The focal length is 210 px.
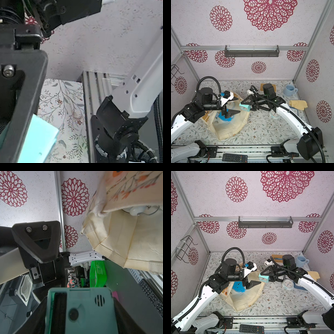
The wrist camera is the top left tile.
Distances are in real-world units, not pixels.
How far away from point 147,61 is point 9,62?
1.047 ft

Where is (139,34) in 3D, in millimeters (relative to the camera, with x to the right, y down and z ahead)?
(161, -132, 750)

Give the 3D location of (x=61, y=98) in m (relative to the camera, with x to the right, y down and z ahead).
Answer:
(-0.069, 0.051, 0.669)

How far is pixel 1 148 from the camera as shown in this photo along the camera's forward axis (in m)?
0.103

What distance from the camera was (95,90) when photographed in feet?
2.398

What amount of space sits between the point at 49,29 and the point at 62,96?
1.558 ft

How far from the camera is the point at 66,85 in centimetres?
72.3

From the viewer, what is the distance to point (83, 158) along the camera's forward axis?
0.528 meters

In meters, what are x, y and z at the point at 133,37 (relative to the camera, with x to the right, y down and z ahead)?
(0.146, -0.124, 0.755)

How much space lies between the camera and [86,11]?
22.7 cm

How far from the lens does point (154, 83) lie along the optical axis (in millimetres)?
410

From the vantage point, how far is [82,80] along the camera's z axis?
0.772 meters

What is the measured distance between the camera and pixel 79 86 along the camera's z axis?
73.3 cm

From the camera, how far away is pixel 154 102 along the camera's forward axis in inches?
18.30
